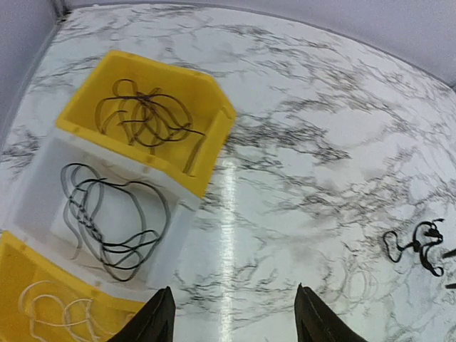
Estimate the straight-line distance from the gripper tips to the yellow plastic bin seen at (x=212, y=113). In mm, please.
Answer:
It measures 236mm.
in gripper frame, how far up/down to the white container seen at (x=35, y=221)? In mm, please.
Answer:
The up/down offset of the white container seen at (x=35, y=221) from the tool axis, in the gripper frame, is 40mm down.
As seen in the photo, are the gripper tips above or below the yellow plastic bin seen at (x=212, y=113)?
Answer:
The gripper tips appear below the yellow plastic bin seen at (x=212, y=113) in the photo.
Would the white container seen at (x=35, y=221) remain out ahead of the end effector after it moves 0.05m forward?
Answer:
yes
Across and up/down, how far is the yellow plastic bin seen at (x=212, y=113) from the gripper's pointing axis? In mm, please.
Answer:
The gripper should go 26mm to the left and 36mm up.
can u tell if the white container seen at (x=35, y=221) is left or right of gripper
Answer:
I'm going with left.
